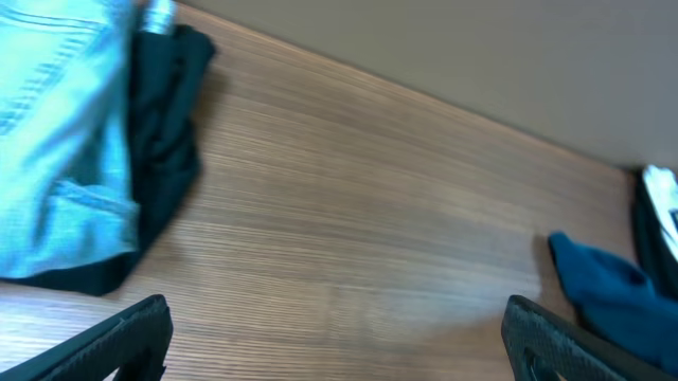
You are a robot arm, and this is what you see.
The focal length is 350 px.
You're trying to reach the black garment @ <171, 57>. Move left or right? Left
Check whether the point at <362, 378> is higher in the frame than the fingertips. No
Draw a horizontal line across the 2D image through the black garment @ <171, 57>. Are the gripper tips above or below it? Below
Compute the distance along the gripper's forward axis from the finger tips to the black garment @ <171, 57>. Approx. 0.241m
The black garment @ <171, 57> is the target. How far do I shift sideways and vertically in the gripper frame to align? Left: 0.144m, up: 0.047m
